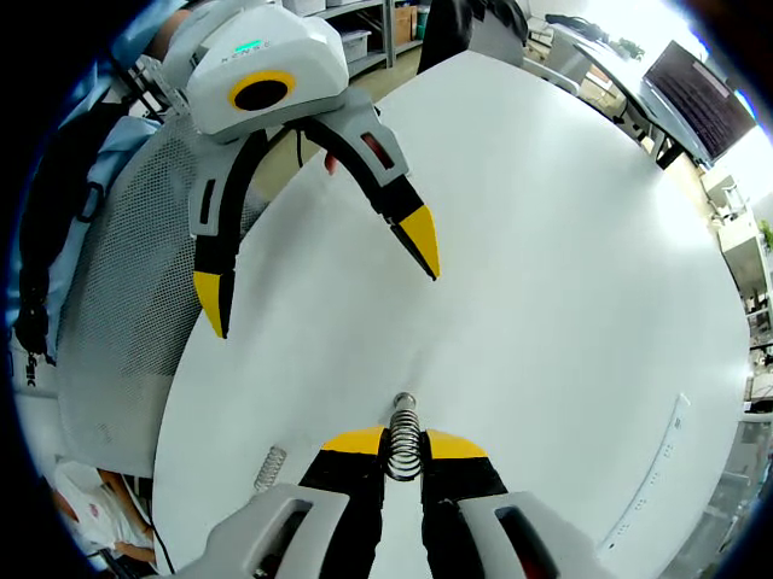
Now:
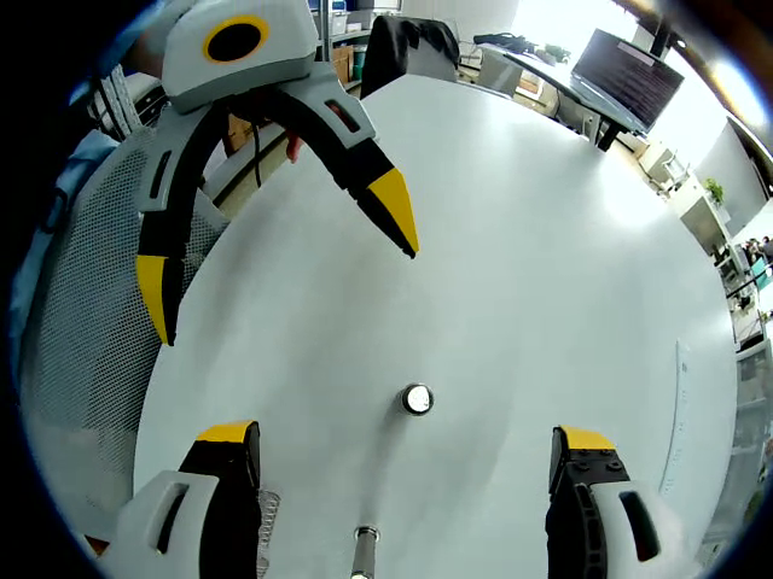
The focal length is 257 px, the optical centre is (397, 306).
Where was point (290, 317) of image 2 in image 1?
[319, 306]
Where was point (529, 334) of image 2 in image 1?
[533, 359]
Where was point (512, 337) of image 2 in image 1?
[516, 358]
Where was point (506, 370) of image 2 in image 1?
[502, 388]
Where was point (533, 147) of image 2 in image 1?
[589, 155]
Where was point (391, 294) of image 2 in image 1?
[413, 299]
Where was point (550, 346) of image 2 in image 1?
[550, 374]
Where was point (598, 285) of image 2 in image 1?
[618, 320]
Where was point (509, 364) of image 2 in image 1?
[505, 383]
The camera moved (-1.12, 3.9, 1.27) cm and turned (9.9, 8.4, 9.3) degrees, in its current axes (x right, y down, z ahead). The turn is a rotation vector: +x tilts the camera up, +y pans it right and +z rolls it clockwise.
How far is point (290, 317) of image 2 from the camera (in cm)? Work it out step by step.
In image 1: (319, 306)
Lens distortion: small
With the camera's turn undone = (319, 306) rotated by (-9.9, -8.4, -9.3) degrees = (279, 369)
Disparity in y = 369 − 317 = 52 px
Pixels from centre = 369 − 306 = 63 px
Depth = (focal length × move down − pixels from centre × move ahead) / disparity = (257 × 3.9 − 63 × 1.27) / 52 = (1002.3 − 80.01) / 52 = 922.29 / 52 = 17.7 cm
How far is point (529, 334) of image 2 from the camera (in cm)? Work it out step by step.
In image 1: (533, 359)
Lens distortion: too large to triangulate
Depth by eye ≈ 18.6 cm
